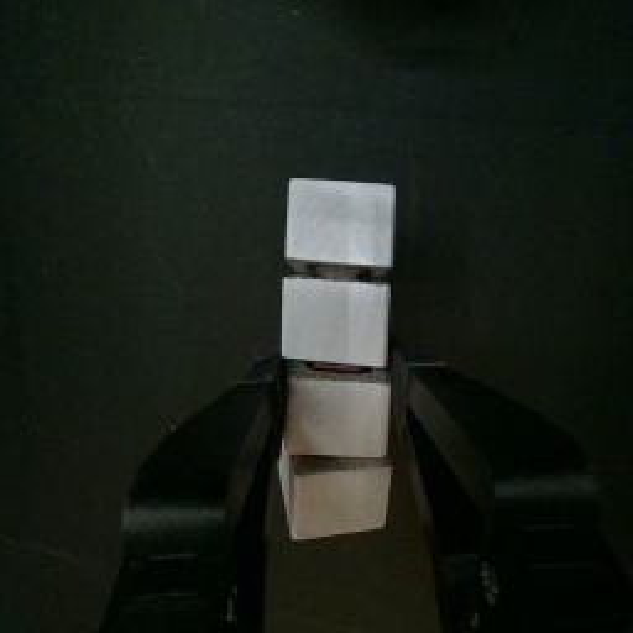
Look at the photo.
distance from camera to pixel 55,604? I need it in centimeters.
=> 22.9 cm
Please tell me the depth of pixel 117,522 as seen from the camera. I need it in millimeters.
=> 211 mm
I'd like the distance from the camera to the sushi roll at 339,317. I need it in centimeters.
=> 12.1 cm
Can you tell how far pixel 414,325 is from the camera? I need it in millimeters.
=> 170 mm
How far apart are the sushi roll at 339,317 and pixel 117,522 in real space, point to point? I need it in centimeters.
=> 17.0 cm
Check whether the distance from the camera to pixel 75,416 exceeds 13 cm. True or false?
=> True
